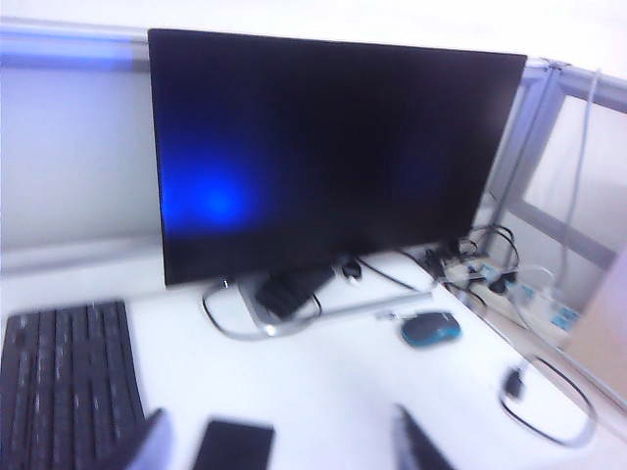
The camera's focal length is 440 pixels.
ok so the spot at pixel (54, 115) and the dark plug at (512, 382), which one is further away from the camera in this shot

It's the dark plug at (512, 382).

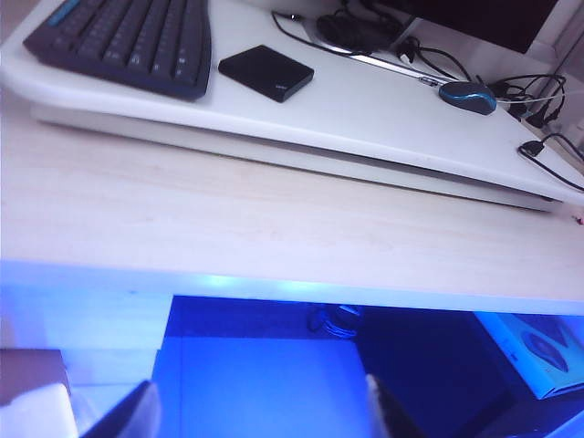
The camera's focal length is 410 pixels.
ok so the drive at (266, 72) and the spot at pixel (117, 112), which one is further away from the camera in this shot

It's the drive at (266, 72).

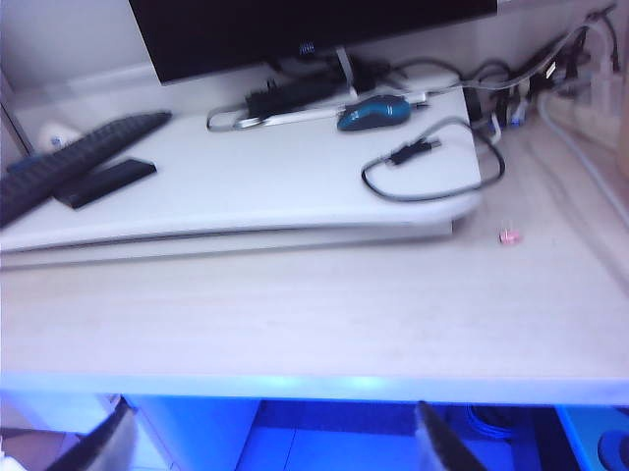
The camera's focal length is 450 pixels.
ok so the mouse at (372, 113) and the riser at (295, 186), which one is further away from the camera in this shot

It's the mouse.

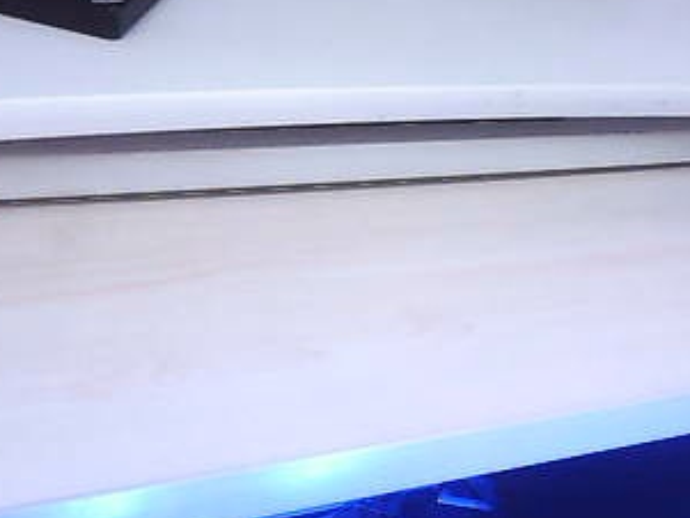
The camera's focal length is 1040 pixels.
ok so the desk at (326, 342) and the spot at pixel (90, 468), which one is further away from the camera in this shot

It's the desk at (326, 342).

